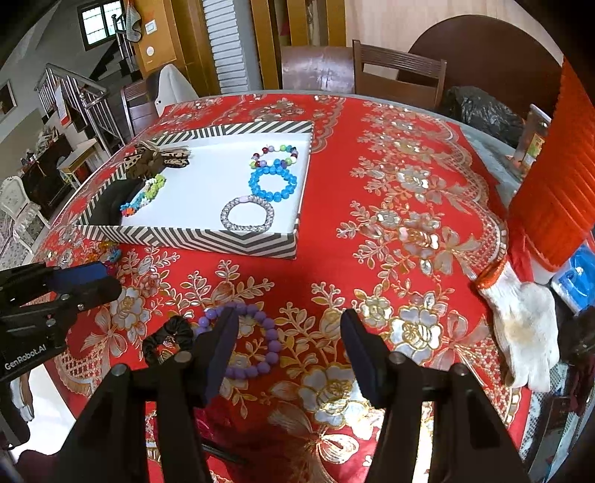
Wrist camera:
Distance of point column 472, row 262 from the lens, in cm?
roughly 18.4 cm
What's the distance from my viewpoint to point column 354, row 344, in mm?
roughly 94 mm
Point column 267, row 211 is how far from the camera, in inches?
roughly 9.2 in
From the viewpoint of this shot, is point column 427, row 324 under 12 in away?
yes
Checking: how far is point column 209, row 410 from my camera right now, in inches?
roughly 5.3 in
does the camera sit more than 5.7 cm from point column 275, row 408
yes
